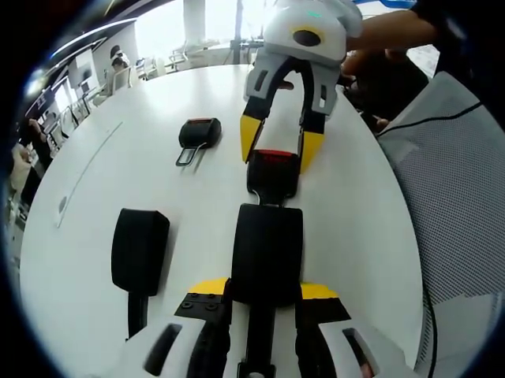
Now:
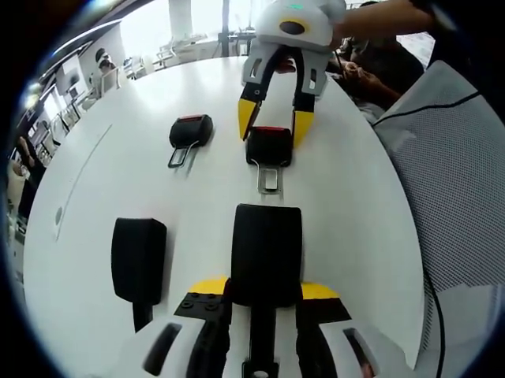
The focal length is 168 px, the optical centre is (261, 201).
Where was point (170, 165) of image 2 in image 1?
[177, 164]
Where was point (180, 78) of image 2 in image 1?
[191, 82]
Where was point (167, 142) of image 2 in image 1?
[176, 143]
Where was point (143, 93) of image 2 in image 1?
[153, 94]
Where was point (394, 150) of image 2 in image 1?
[397, 162]
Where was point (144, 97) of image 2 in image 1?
[154, 98]
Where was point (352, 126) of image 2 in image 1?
[356, 136]
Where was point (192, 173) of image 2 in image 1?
[199, 173]
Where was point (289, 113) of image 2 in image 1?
[295, 121]
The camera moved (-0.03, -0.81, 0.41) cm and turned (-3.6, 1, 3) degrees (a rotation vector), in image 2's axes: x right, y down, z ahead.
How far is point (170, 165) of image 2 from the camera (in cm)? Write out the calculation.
In image 1: (177, 164)
Lens distortion: too large to triangulate
Estimated depth ≈ 16.2 cm
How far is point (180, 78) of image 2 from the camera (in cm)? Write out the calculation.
In image 1: (191, 82)
Lens distortion: too large to triangulate
Estimated depth ≈ 31.8 cm
